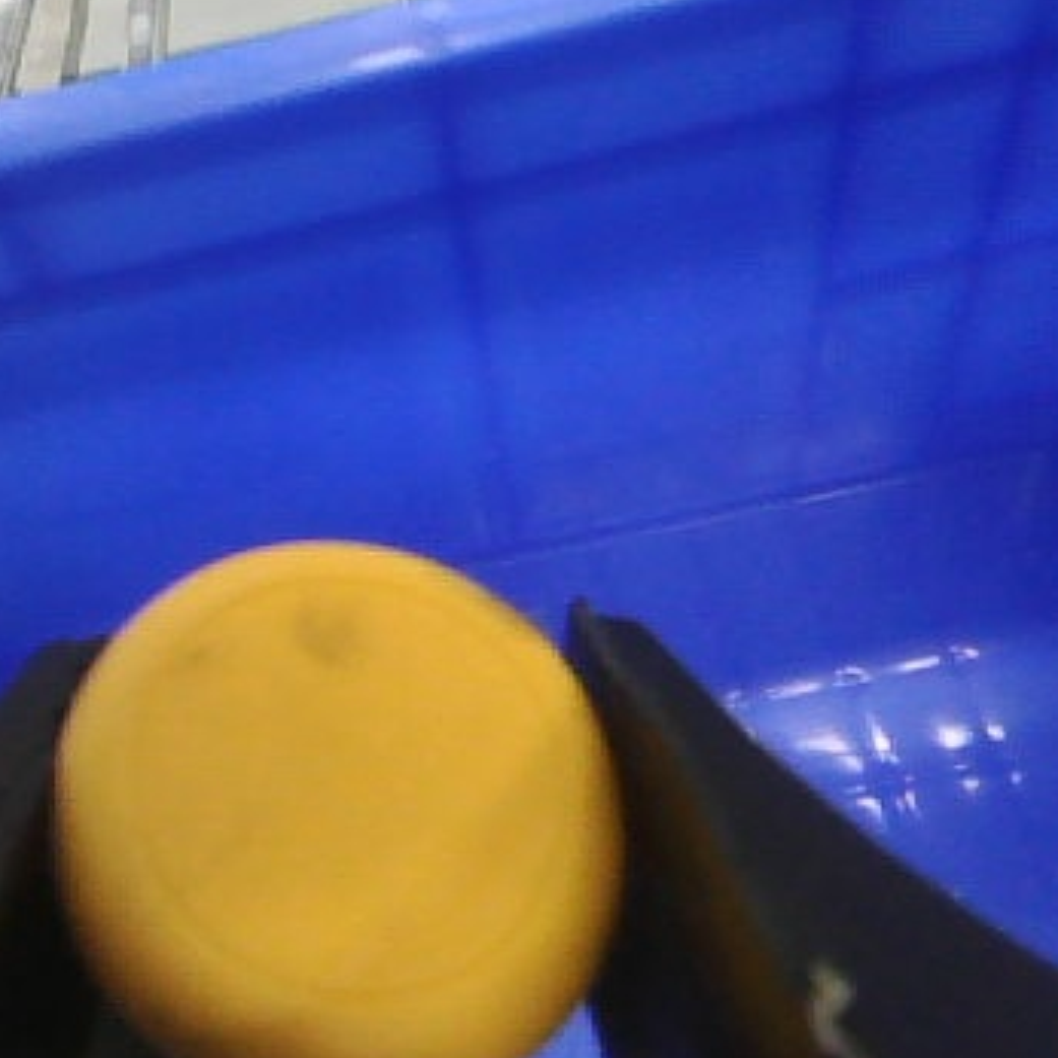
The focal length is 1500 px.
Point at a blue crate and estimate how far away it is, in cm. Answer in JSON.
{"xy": [791, 288], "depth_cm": 27.8}
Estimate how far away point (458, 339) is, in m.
0.275
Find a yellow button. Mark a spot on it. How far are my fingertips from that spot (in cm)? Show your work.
Where the fingertips would meet: pixel (349, 743), depth ≈ 11.7 cm
Yellow button: pixel (336, 794), depth ≈ 9.3 cm
Forward = object depth − fingertip depth = 9.3 − 11.7 = -2.4 cm
Right of the fingertips ≈ -0.1 cm
Down from the fingertips ≈ -0.3 cm
Total distance = √(forward² + right² + down²) = √((-2.4)² + (-0.1)² + (-0.3)²) = 2.4 cm
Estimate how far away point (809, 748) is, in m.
0.308
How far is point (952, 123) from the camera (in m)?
0.250
